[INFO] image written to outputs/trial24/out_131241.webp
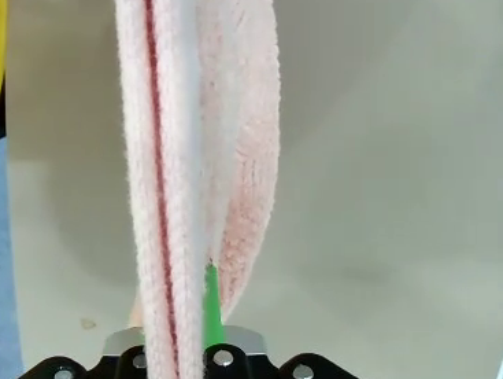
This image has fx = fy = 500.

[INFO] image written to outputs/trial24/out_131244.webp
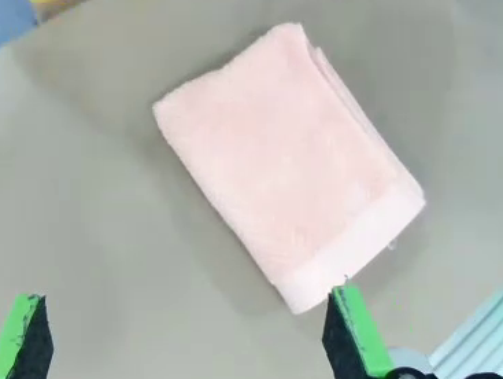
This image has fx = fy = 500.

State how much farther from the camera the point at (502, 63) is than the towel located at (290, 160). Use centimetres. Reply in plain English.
Something like 17.5 centimetres.
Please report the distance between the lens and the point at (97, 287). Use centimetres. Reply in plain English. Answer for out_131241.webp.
It's roughly 55.0 centimetres from the lens.
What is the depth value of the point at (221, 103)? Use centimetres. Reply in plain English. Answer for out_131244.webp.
Its depth is about 49.9 centimetres.
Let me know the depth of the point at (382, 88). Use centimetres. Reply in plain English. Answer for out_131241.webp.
Approximately 46.9 centimetres.
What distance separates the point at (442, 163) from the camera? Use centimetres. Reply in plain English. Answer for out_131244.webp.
Depth: 61.6 centimetres.
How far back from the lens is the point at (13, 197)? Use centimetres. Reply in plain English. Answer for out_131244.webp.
That's 49.3 centimetres.
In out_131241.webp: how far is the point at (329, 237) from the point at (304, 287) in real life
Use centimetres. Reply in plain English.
Just about 6.2 centimetres.
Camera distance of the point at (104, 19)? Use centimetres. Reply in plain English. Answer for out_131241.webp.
I'd estimate 48.5 centimetres.
